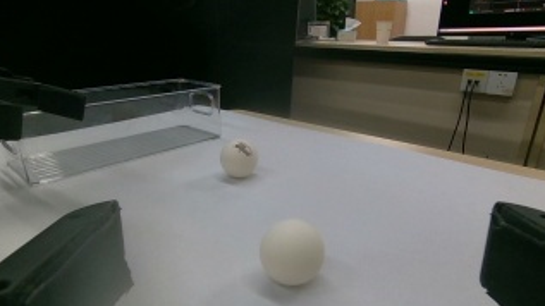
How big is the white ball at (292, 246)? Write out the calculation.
Actual size ~ 3.8 cm
Endpoints: (292, 219), (292, 284)
Apparent size = 284 - 219 = 65 px
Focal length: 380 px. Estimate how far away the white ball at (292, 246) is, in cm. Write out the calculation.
Depth = focal length * actual size / apparent size = 380 * 3.8 / 65 = 22.2 cm
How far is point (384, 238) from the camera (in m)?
0.284
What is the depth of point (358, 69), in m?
1.667
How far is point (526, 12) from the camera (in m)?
1.513
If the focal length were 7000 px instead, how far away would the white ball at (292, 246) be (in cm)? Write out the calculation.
Depth = focal length * actual size / apparent size = 7000 * 3.8 / 65 = 409.2 cm
